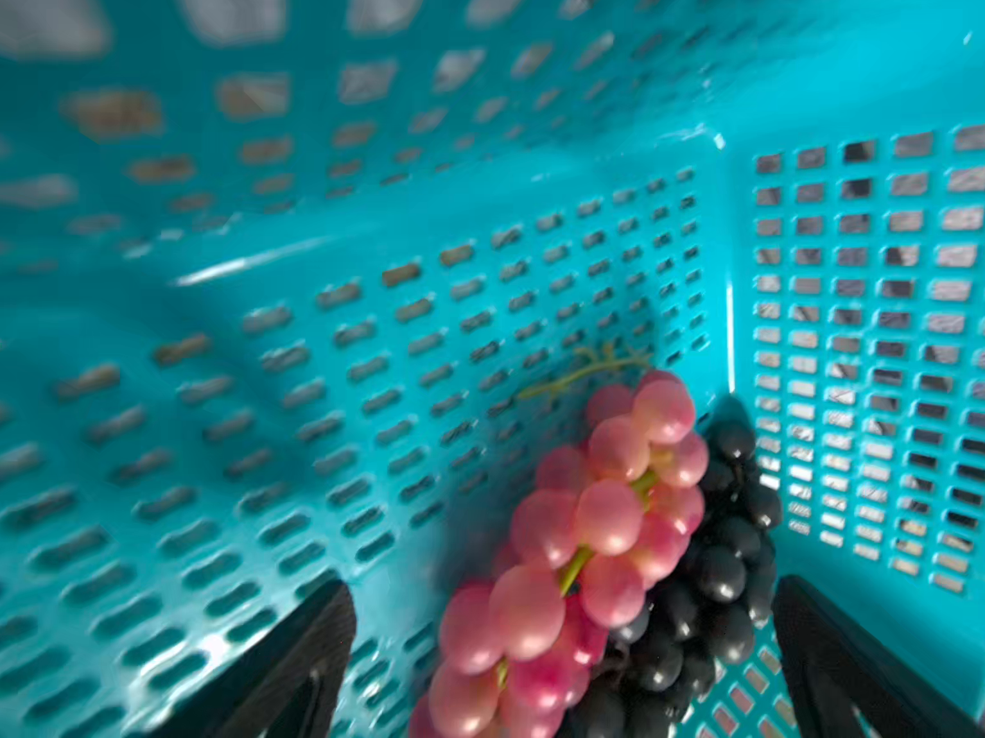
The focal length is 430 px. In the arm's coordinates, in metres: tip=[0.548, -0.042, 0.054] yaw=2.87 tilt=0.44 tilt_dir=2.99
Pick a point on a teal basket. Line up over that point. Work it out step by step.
Teal basket: at (322, 279)
Spot straight below the gripper: (479, 439)
Gap right in the picture ≈ -0.036 m
Gap up in the picture ≈ 0.056 m
Picture right, in the arm's axes = (cos(yaw), sin(yaw)) = (cos(2.87), sin(2.87)) = (-0.963, 0.268)
Picture up, in the arm's axes = (-sin(yaw), cos(yaw)) = (-0.268, -0.963)
Move = gap right × picture right + gap up × picture up = -0.036 × (-0.963, 0.268) + 0.056 × (-0.268, -0.963) = (0.020, -0.064) m
New position = tip + move = (0.548, -0.042) + (0.020, -0.064) = (0.568, -0.106) m
Distance to move = √(0.020² + (-0.064)²) = 0.067 m
Lined up before moving (within 0.02 m)? 0.067 ≥ 0.02, so no
